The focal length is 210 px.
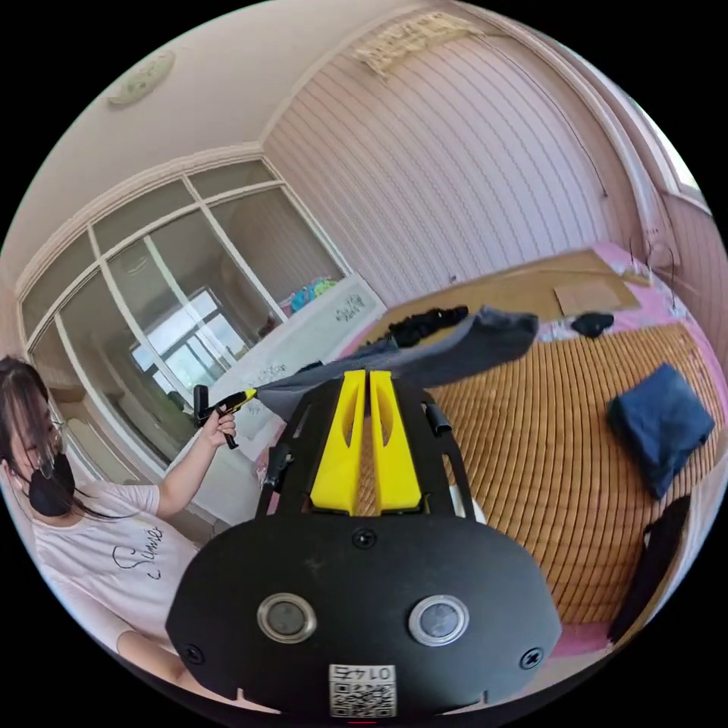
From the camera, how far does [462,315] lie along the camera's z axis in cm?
122.8

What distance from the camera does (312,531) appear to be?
0.145 feet

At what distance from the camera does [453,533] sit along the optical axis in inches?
1.68

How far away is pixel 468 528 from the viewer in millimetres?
43

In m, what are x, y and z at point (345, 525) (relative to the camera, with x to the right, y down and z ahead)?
(-0.005, 0.040, 0.046)

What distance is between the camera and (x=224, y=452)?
116.3cm

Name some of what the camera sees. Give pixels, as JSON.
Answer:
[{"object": "woven bamboo mat", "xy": [554, 456]}, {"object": "folded navy cloth", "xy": [663, 426]}]

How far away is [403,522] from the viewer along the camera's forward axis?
0.152ft

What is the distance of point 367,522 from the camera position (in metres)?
0.047

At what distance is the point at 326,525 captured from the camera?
46mm
